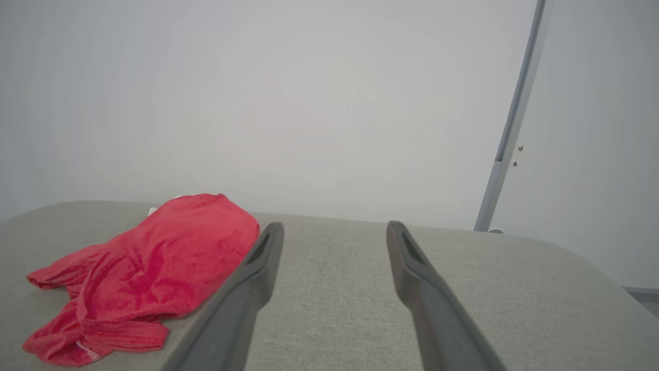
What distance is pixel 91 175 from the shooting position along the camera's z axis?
2.295ft

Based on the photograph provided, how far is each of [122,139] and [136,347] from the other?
2.087 ft

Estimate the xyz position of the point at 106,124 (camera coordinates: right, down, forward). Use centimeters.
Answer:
(-57.3, -20.7, 63.4)

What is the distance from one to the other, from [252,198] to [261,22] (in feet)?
1.29

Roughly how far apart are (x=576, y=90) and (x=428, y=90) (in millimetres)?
341

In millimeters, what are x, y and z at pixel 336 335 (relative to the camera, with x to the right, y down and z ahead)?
(6, 124, 243)

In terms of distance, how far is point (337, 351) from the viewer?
229 millimetres

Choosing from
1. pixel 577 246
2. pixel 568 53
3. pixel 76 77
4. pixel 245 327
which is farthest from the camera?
pixel 577 246

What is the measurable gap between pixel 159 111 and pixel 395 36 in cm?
55.9

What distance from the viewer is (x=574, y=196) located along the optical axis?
63.4 centimetres

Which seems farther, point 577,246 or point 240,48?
point 577,246

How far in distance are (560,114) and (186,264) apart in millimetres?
789

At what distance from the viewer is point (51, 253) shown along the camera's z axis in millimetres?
344

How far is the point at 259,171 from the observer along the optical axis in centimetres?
63.9

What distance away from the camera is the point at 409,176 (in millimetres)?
607

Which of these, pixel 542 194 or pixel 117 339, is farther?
pixel 542 194

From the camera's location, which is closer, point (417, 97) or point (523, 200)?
point (417, 97)

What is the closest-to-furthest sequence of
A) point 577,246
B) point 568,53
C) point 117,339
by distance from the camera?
point 117,339, point 568,53, point 577,246

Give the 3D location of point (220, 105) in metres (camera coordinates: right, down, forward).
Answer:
(-0.252, -0.231, 0.582)

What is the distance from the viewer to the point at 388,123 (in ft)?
1.85

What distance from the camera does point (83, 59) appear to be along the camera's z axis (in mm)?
573

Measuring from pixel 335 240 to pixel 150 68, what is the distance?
579mm

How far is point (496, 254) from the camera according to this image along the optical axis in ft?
1.28
